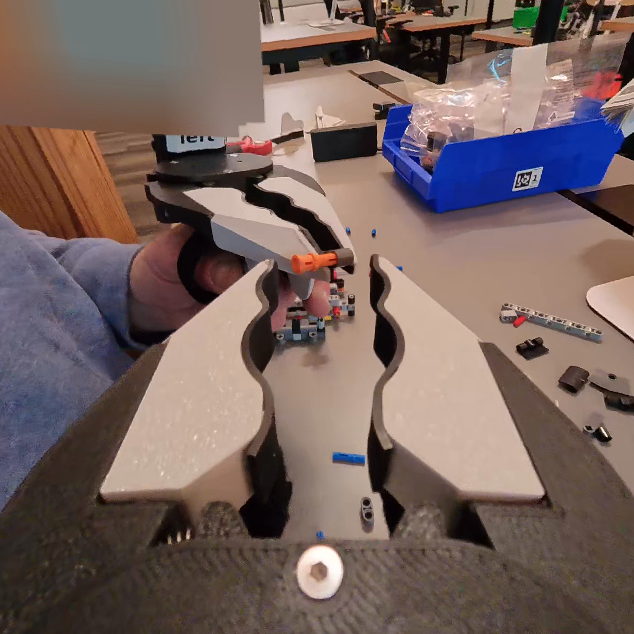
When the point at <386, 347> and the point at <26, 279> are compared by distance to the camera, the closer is the point at <386, 347>.
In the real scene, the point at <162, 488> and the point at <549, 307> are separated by 420 mm, point to point.
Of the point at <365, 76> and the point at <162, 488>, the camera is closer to the point at <162, 488>.
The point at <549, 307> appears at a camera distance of 393 mm.
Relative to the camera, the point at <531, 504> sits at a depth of 62 mm.
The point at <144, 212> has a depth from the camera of 2292 mm.
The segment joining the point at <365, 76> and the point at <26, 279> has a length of 1507 mm.
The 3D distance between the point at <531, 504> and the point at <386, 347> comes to 51 mm.
